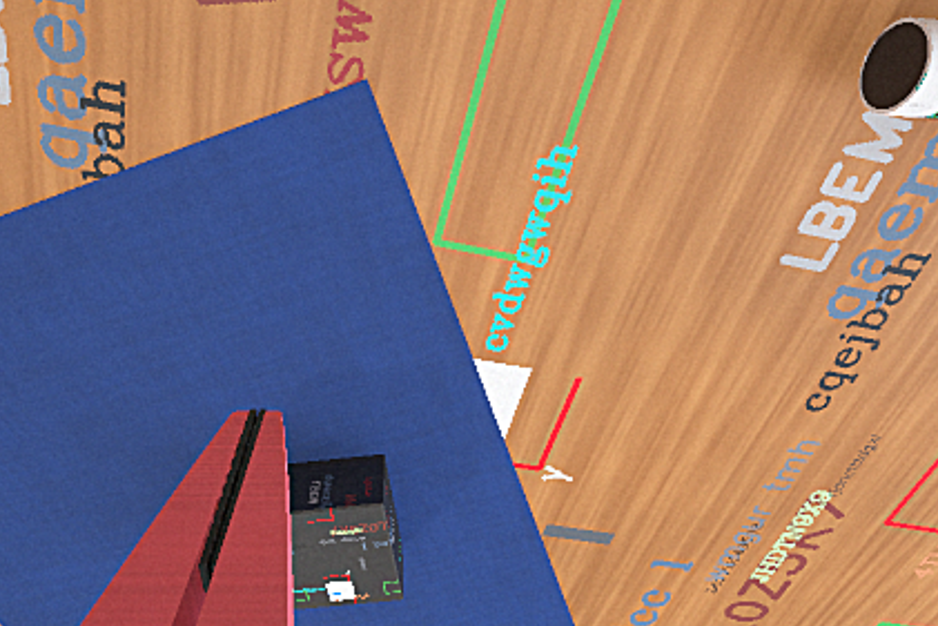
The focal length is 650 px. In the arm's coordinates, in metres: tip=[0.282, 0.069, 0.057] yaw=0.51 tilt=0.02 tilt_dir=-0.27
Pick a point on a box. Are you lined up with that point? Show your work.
Box: at (344, 533)
Spot straight below the gripper: (312, 227)
Error right in the image ≈ 0.007 m
Error up in the image ≈ -0.117 m
Image right, in the arm's axes = (cos(yaw), sin(yaw)) = (cos(0.51), sin(0.51)) = (0.873, 0.488)
Image up, in the arm's axes = (-sin(yaw), cos(yaw)) = (-0.488, 0.873)
Move = error right * image right + error up * image up = 0.007 * (0.873, 0.488) + (-0.117) * (-0.488, 0.873) = (0.063, -0.099) m
Target = tip + move = (0.282, 0.069) + (0.063, -0.099) = (0.345, -0.030) m
Length of the move = sqrt(0.063^2 + (-0.099)^2) = 0.117 m
Lined up (within 0.02 m)? 0.117 >= 0.02, so no
